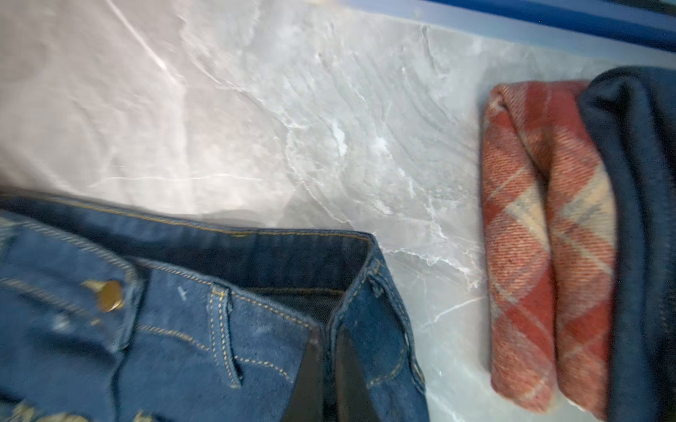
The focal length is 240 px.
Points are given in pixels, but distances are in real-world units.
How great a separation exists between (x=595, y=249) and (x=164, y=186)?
27.2 cm

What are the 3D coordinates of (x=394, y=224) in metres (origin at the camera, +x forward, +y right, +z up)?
(0.176, 0.048, -0.015)

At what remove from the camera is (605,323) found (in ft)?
0.433

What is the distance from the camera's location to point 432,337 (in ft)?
0.563

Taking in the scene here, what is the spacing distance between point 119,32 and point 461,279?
11.94 inches

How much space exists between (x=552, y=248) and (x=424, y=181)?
0.089m

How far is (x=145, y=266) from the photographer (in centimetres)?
15.1

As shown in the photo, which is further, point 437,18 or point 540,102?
point 437,18

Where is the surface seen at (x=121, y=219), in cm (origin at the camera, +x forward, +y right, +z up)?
(16.0, -14.1, -1.0)

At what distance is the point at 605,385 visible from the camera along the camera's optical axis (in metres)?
0.132

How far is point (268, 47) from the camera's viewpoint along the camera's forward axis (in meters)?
0.179

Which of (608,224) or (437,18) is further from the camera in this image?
(437,18)

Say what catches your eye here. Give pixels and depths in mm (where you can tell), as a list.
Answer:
- folded denim skirt (636,219)
- folded plaid skirt (541,237): 157 mm

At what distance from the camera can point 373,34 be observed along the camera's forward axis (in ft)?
0.608

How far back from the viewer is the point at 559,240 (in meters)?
0.150

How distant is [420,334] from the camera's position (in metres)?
0.171

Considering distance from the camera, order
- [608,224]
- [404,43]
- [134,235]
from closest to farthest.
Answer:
[608,224], [134,235], [404,43]

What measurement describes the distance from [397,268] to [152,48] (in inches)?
9.23
